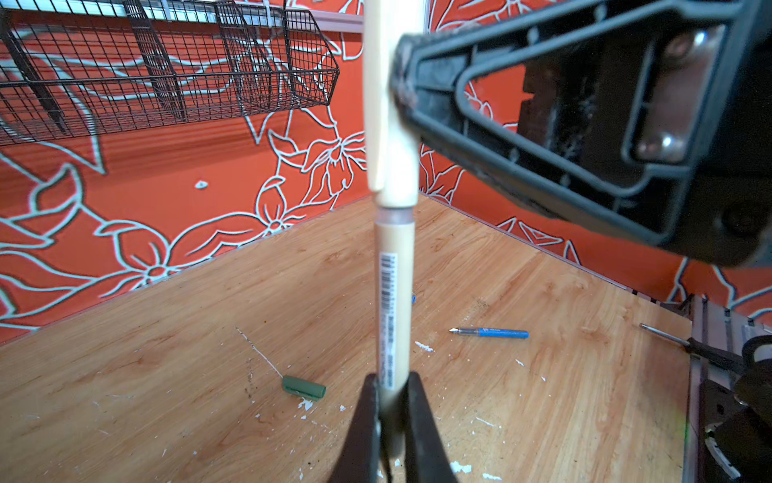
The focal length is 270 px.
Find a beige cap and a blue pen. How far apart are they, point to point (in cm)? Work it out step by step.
Beige cap: pixel (390, 125), depth ~ 6.7 cm
Blue pen: pixel (489, 333), depth ~ 42.5 cm
Difference across the image ~ 23.0 cm
Depth difference = 42.5 - 6.7 = 35.8 cm
Straight-line distance = sqrt(difference across the image**2 + depth difference**2) = sqrt(23.0**2 + 35.8**2) = 42.6 cm
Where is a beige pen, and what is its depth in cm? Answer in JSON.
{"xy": [394, 293], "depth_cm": 7.8}
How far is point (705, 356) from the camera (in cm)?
41.1
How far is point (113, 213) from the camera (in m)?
0.445
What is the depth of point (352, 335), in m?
0.422
